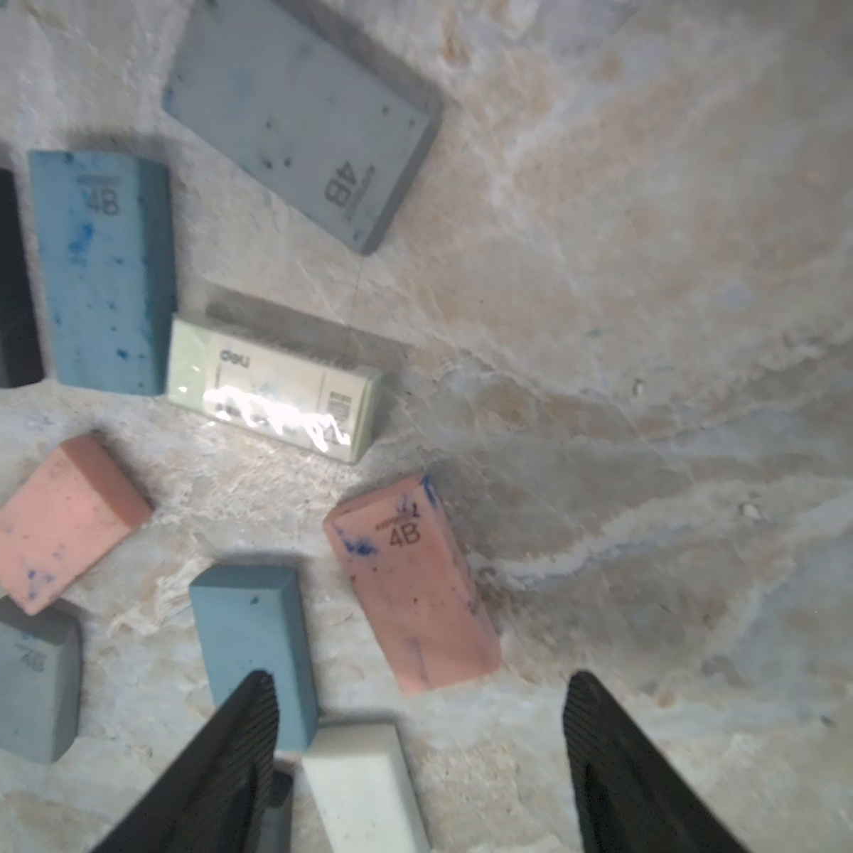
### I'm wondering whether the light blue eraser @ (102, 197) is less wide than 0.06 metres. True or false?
true

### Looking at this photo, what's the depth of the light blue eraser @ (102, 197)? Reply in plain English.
The light blue eraser @ (102, 197) sits 0.093 metres from the camera.

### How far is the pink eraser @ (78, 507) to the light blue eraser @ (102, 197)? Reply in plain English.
The pink eraser @ (78, 507) and the light blue eraser @ (102, 197) are 0.067 metres apart.

